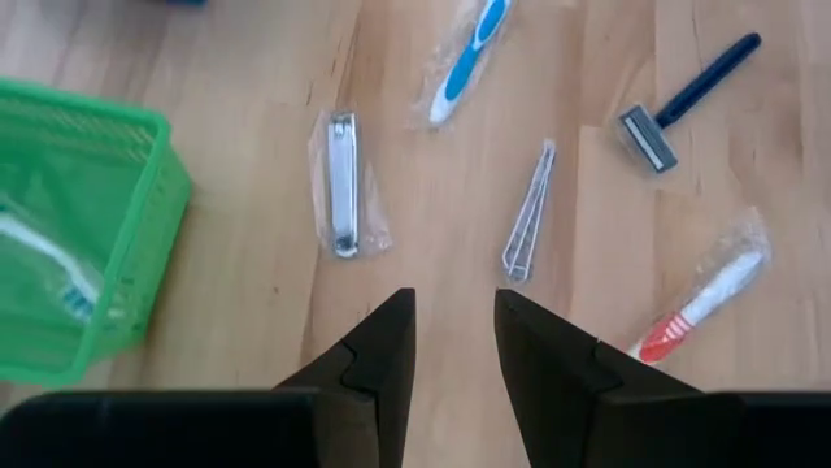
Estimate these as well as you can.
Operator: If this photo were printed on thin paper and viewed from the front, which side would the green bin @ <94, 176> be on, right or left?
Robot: Left
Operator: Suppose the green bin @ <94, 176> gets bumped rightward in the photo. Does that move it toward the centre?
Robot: Yes
